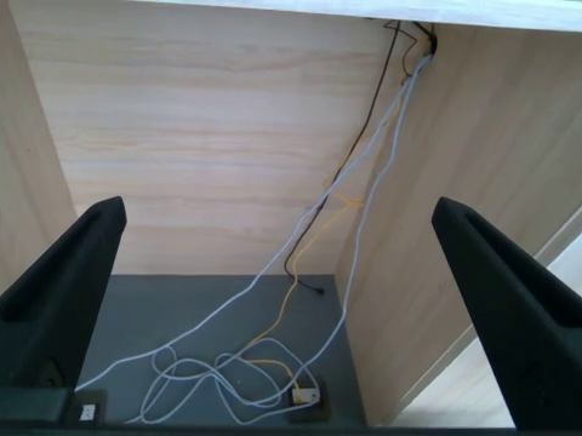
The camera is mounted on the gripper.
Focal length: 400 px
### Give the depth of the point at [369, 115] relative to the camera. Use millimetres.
906 millimetres

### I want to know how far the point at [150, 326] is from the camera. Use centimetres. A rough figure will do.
108 centimetres

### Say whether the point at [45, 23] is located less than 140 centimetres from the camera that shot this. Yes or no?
yes

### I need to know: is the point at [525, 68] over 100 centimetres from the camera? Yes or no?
no

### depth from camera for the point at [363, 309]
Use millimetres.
1065 millimetres

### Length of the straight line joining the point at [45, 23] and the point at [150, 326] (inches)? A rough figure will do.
29 inches

